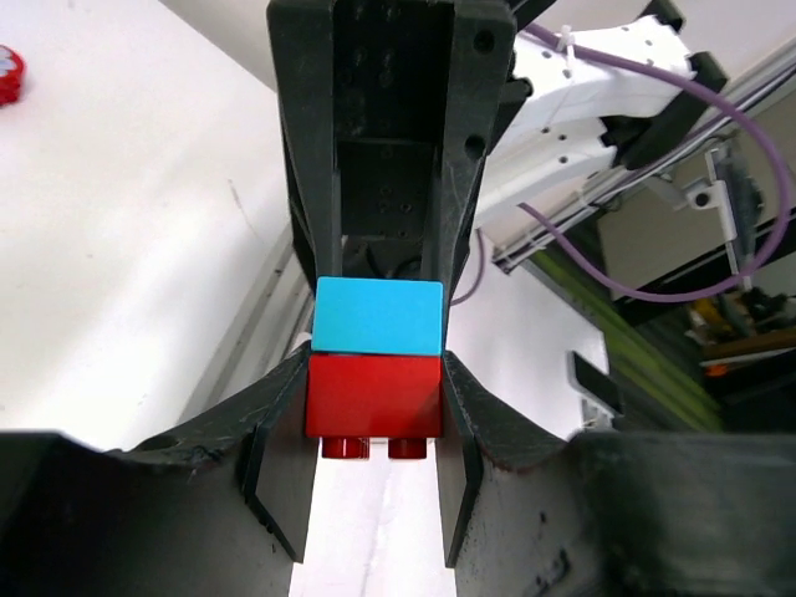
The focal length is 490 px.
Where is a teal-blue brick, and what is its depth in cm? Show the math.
Location: (368, 316)
Endpoints: (315, 314), (442, 318)
Size in the image = sqrt((442 - 315)^2 + (318 - 314)^2) = 127 px
Physical size: about 3.2 cm
Depth = focal length * physical size / size in the image = 490 * 3.2 / 127 = 12.3 cm
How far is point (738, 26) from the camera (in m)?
0.594
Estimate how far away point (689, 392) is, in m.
3.870
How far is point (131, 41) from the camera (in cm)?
58.0
